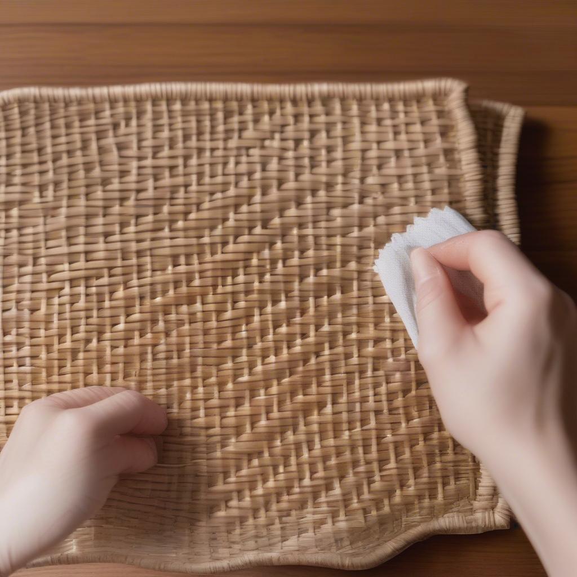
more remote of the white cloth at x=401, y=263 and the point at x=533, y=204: point at x=533, y=204
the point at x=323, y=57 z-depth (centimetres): 60.3
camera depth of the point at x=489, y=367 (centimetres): 42.6
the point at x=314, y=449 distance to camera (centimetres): 51.8
